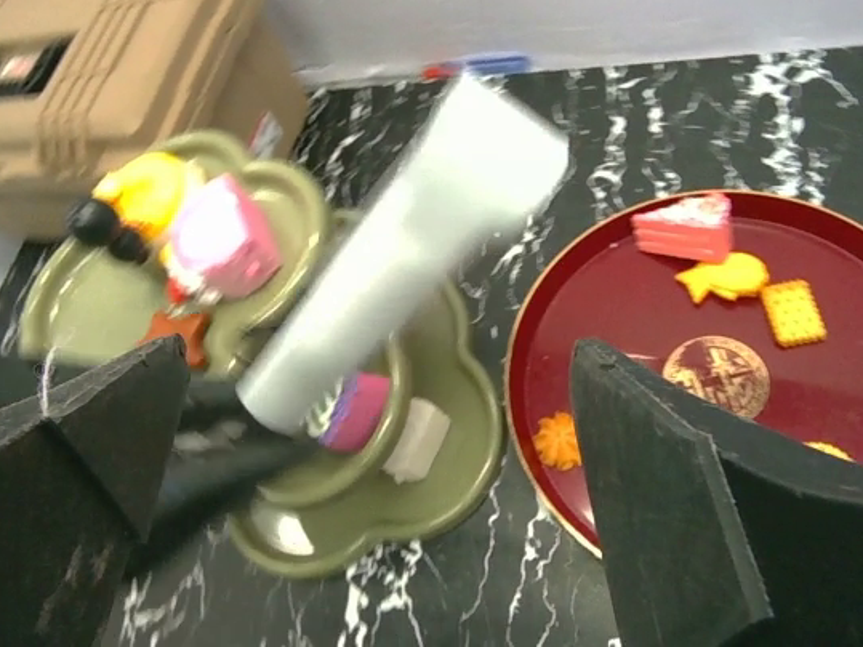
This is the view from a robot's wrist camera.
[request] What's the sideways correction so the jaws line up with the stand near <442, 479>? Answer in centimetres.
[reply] right by 3.5
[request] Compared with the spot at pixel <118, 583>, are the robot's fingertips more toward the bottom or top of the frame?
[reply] Top.
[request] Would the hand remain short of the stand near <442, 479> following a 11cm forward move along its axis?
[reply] Yes.
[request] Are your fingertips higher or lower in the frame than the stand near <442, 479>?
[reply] Higher.
